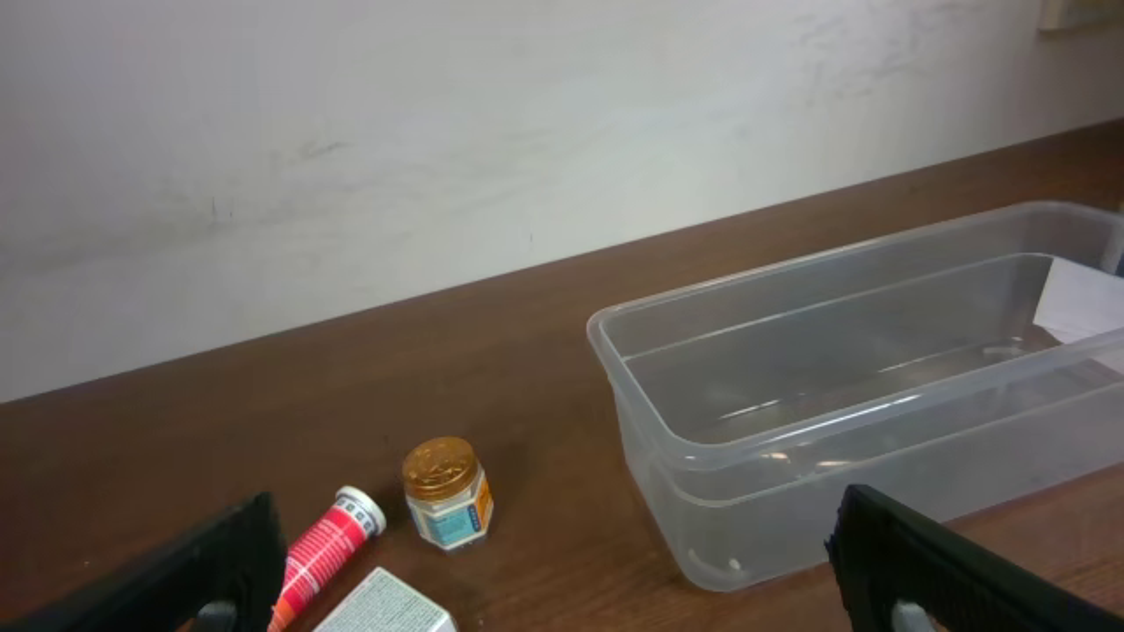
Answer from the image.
A gripper closing on the jar needs an opening of about 4.2cm.
The length of the jar is about 5.9cm.
